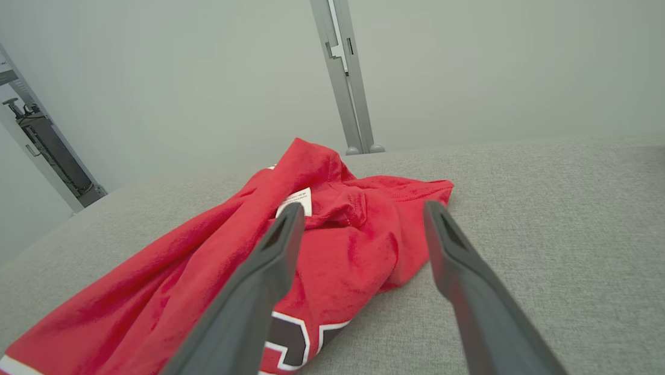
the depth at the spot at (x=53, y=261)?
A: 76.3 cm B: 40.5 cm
B
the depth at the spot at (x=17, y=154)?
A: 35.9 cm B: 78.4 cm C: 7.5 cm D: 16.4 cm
B
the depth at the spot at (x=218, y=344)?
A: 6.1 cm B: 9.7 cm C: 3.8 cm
A
